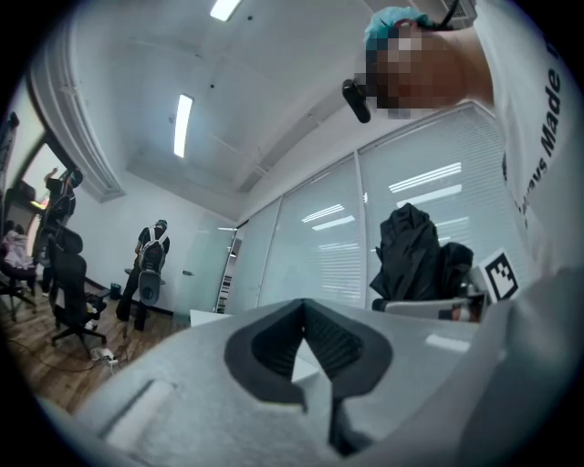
### Could you tell me how far apart point (200,299) and point (314,179) really are?
A. 7.54 m B. 3.27 m C. 4.96 m
B

### Given point (300,121) and point (314,179), return the one closer to the camera.
A. point (300,121) B. point (314,179)
B

### Estimate how far from the lens point (311,214) is.
A. 4.89 m B. 8.95 m C. 1.46 m D. 2.67 m
C

### Depth to point (346,222), please.
A. 2.35 m B. 1.10 m
B

### Distance, point (225,235) to point (311,214)?
A. 4.63 m B. 14.02 m C. 8.06 m D. 2.66 m
D

### In terms of depth, which comes first from the camera: point (225,235) or point (200,299)?
A. point (225,235) B. point (200,299)
B

### camera to point (352,288) distance pls
A. 1.59 m B. 0.27 m C. 0.48 m D. 0.88 m
D

